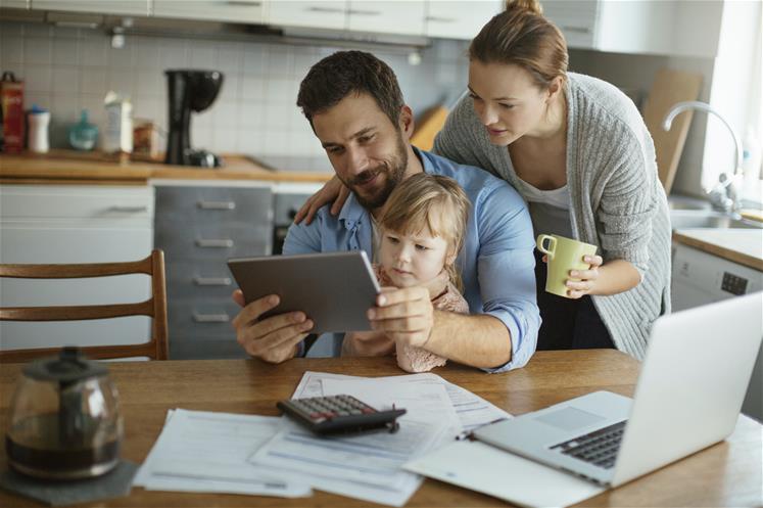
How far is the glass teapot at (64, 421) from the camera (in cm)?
114.9
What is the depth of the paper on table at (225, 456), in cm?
128.2
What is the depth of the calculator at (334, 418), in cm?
139.6
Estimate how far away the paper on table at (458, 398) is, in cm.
156.7
